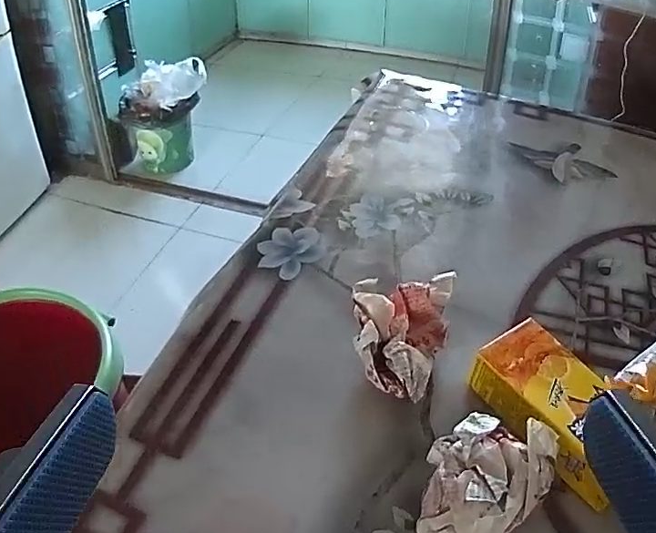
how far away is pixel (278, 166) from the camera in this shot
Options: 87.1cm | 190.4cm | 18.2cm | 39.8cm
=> 190.4cm
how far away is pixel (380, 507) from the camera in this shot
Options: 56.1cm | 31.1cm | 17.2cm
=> 31.1cm
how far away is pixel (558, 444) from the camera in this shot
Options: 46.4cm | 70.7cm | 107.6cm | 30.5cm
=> 30.5cm
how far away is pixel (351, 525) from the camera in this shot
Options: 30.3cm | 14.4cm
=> 30.3cm
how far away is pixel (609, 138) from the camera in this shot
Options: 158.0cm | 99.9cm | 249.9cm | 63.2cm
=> 63.2cm
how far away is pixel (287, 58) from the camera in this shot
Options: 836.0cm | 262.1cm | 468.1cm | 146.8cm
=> 262.1cm
